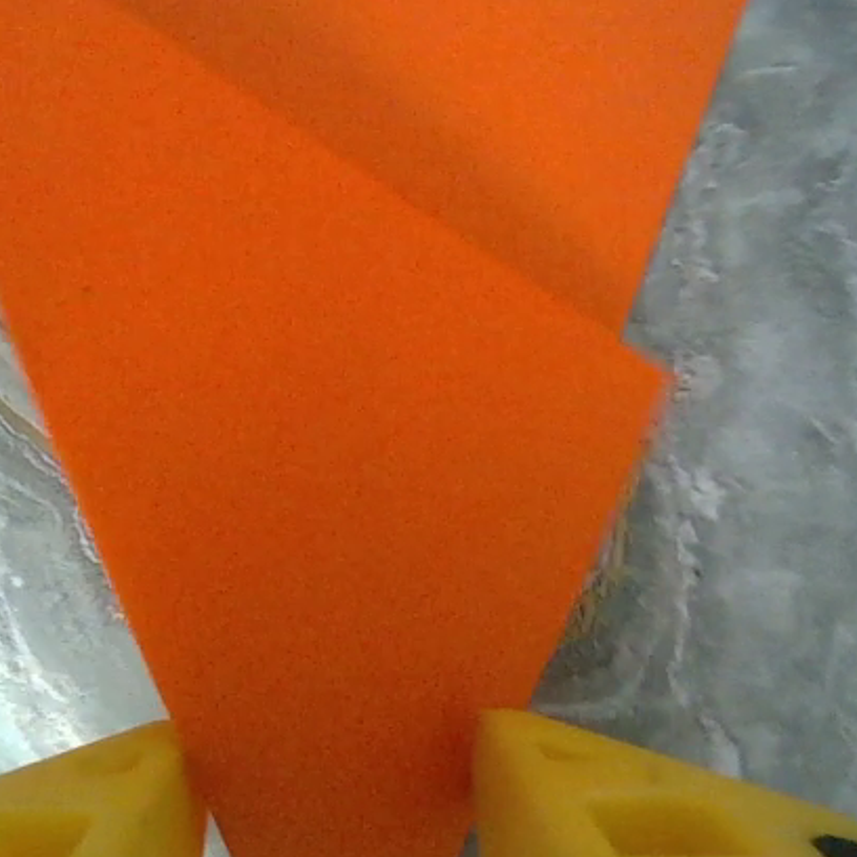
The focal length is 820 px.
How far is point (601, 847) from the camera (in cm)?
6.2
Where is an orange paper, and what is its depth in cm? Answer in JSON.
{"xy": [345, 444], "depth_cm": 9.5}
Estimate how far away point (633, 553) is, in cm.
10.5
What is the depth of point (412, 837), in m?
0.100
